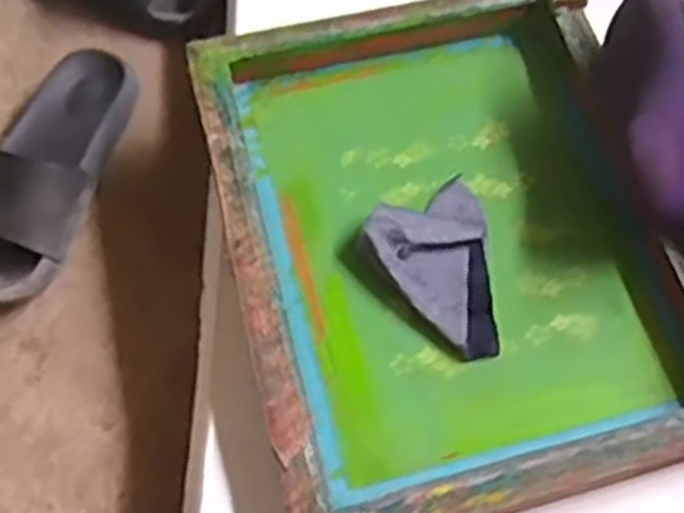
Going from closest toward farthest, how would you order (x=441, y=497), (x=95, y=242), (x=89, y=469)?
(x=441, y=497) → (x=89, y=469) → (x=95, y=242)

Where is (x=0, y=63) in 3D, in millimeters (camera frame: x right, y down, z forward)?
(-335, -192, 937)

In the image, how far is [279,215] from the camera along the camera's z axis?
2.514 feet

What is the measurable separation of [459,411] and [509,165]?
224 mm

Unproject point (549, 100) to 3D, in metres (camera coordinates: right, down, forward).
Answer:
(0.186, -0.140, 0.794)

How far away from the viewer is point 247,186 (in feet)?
2.42

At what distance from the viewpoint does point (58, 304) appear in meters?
0.82

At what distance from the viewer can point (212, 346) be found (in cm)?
70.4

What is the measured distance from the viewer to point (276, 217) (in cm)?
76.5

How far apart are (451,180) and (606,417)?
0.768 feet

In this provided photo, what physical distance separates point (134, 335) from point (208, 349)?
0.390 feet

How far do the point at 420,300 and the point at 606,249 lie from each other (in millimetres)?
157

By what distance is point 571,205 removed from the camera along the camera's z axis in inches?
29.25

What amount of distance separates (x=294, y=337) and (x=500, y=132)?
26.0cm

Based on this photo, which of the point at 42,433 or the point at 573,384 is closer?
the point at 573,384

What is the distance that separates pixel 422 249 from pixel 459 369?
10.2 cm

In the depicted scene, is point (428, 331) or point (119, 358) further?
point (119, 358)

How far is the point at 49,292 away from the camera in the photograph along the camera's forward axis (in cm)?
82.3

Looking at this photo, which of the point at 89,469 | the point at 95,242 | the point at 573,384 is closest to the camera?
the point at 573,384

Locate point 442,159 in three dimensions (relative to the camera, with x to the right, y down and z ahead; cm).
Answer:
(8.8, -8.4, 77.6)

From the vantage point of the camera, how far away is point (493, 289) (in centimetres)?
71.2

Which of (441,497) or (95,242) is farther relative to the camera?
(95,242)

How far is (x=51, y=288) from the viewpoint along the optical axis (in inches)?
32.40
